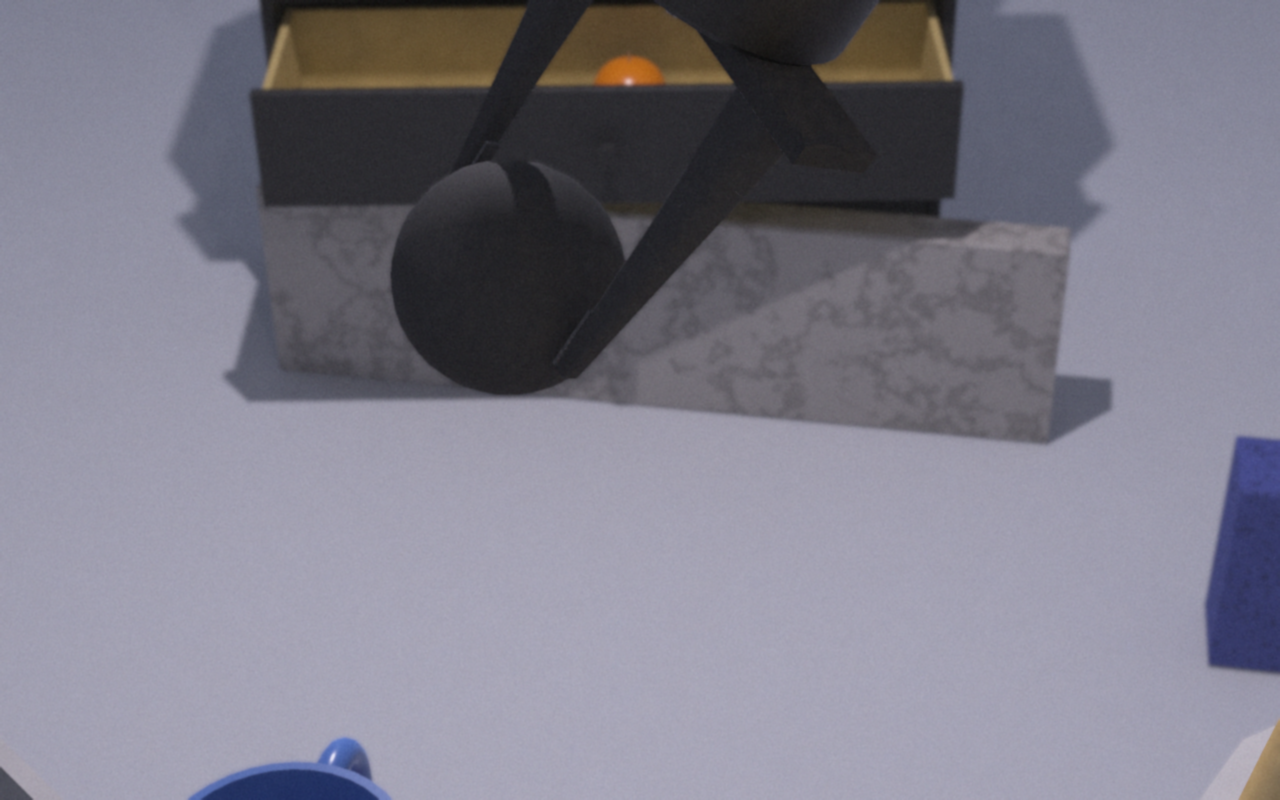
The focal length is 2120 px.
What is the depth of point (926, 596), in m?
2.14
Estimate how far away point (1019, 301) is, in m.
2.25
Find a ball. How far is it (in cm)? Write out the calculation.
Position in the image: (501, 273)
Edge pixels: (448, 378), (549, 167)
Apparent size = √((549 − 448)² + (378 − 167)²) = 234 px
Physical size ≈ 5.5 cm
Distance from the camera = focal length × physical size / apparent size = 2120 × 5.5 / 234 = 49.8 cm
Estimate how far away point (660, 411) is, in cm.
240.7
